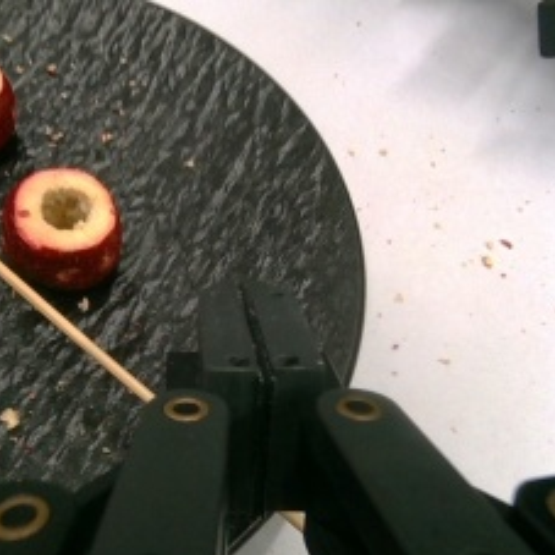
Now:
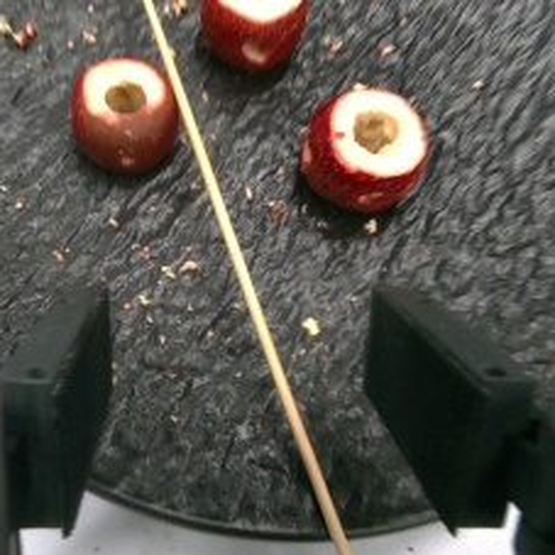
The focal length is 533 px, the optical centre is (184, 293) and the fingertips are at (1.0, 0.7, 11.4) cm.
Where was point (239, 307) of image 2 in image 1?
out of view
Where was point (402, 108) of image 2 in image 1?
[92, 184]
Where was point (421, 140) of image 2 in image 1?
[110, 213]
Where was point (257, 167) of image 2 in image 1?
out of view
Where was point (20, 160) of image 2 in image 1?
out of view
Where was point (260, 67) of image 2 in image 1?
out of view
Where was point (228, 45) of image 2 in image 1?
out of view
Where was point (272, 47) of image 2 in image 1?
out of view
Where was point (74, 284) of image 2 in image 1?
out of view
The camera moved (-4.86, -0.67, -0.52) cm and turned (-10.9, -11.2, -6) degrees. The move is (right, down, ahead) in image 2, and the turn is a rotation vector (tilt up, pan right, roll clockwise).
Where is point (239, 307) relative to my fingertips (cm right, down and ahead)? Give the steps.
In image 1: out of view, so can't triangulate
Depth ≈ 13.6 cm
Right of the camera = (x - centre x) × depth / focal length = (239 - 184) × 13.6 / 533 = 1.4 cm
Down from the camera = (y - centre y) × depth / focal length = (307 - 293) × 13.6 / 533 = 0.4 cm
Offset = (right, down, depth) - fingertips = (1.4, 0.4, 13.6) - (1.0, 0.7, 11.4) = (0.4, -0.3, 2.2) cm
Between the fingers? no
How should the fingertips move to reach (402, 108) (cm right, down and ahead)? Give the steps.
In image 1: (92, 184)
Lens distortion: small
Corrected for the turn = (92, 184) rotated by (10.9, 11.2, 6) degrees = (213, 71)
Parallax in x = 213 - 402 = -189 px
Pixels from centre = 213 - 184 = 29 px
Depth = (focal length × move right - pixels from centre × move ahead) / parallax = (533 × (-4.86) - 29 × (-0.52)) / (-189) = (-2590.38 - (-15.08)) / (-189) = -2575.3 / (-189) = 13.6 cm
Right of the camera = (x - centre x) × depth / focal length = (402 - 184) × 13.6 / 533 = 5.6 cm
Down from the camera = (y - centre y) × depth / focal length = (108 - 293) × 13.6 / 533 = -4.7 cm
Offset = (right, down, depth) - fingertips = (5.6, -4.7, 13.6) - (1.0, 0.7, 11.4) = (4.6, -5.4, 2.2) cm
Between the fingers? no
